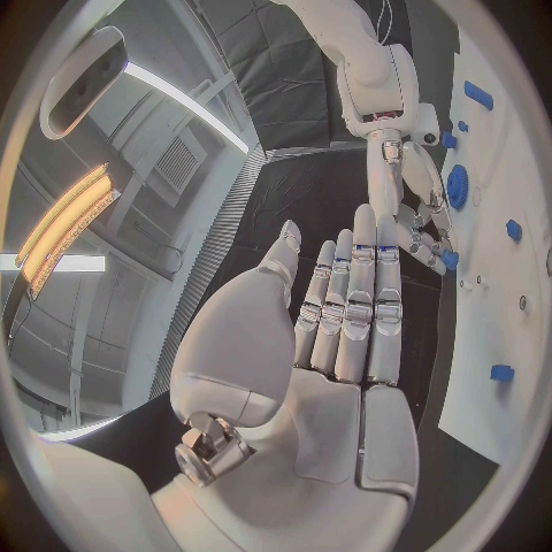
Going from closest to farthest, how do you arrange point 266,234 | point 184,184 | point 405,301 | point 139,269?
1. point 405,301
2. point 266,234
3. point 139,269
4. point 184,184

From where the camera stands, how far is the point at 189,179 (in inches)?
72.98

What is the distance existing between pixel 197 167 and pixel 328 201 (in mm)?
2005

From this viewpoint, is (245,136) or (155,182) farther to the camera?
(245,136)

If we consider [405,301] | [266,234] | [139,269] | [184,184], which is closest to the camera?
[405,301]

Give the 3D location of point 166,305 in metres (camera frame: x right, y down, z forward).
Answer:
(-1.278, 0.251, 1.485)

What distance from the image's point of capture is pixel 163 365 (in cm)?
115.7

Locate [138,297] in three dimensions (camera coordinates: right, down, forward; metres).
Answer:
(-2.003, 0.225, 1.683)

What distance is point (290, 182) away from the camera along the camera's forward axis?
3.662 ft

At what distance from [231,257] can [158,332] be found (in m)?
1.196

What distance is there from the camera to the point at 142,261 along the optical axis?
57.83 inches

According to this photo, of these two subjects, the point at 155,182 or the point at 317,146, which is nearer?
the point at 317,146

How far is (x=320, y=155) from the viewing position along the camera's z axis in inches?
42.93

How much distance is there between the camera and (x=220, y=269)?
1.168 m

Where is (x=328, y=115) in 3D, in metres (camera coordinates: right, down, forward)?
(0.374, -0.976, 0.891)

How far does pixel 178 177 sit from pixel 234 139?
915mm

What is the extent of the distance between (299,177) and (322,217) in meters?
0.392

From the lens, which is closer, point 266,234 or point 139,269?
point 266,234

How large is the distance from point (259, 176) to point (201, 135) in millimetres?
1425

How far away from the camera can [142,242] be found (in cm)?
154.8

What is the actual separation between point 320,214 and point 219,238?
35.41 inches

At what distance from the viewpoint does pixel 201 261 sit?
1359 millimetres

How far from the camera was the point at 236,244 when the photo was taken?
1172 mm
